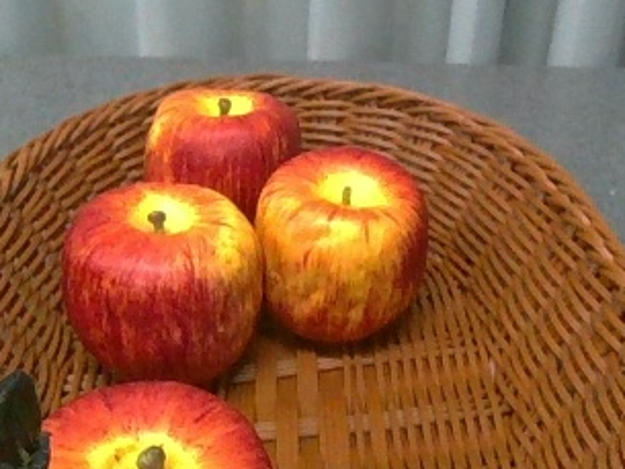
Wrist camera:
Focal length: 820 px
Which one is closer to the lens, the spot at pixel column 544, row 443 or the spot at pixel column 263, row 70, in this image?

The spot at pixel column 544, row 443.

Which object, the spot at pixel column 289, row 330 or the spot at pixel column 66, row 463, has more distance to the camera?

The spot at pixel column 289, row 330.

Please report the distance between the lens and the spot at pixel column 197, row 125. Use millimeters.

337 mm.

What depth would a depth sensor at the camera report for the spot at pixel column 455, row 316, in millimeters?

338 mm.

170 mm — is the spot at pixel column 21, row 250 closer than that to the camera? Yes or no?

No.

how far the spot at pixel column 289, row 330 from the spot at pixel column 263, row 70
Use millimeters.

360 mm.

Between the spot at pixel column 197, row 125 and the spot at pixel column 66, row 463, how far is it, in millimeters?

181 mm.

